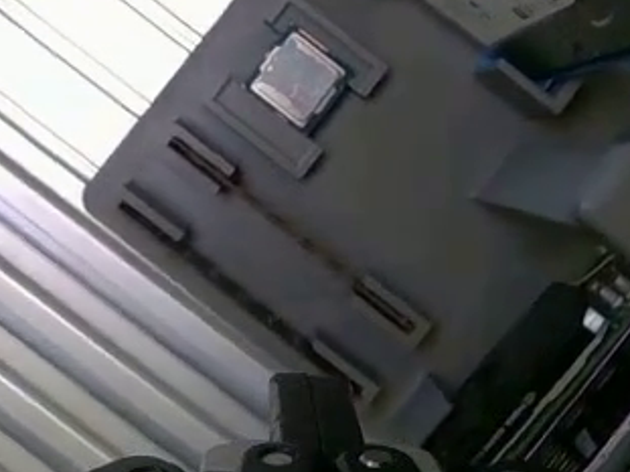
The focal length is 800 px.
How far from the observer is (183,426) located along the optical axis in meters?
0.383

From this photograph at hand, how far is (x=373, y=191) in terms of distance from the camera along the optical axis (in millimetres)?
369

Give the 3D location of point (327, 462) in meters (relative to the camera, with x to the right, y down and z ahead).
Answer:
(0.002, 0.033, 0.121)

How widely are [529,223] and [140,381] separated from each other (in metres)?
0.195

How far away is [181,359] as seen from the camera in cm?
38.0

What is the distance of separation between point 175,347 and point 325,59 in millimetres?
151

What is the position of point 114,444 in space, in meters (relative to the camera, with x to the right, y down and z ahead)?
(-0.095, 0.098, 0.382)

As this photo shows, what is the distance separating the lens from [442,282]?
0.376 metres

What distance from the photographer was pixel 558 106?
1.094 ft

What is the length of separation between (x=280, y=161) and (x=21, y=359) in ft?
0.508

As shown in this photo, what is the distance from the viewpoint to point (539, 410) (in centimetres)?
31.1

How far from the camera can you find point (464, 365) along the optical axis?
0.381 meters

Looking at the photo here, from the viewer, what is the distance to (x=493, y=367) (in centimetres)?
34.5

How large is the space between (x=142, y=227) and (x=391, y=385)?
0.136 m

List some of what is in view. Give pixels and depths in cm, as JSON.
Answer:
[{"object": "ram", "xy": [570, 349], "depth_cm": 30.9}]
